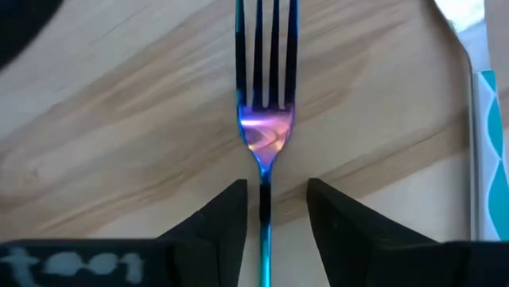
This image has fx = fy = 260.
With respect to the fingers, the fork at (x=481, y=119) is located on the right.
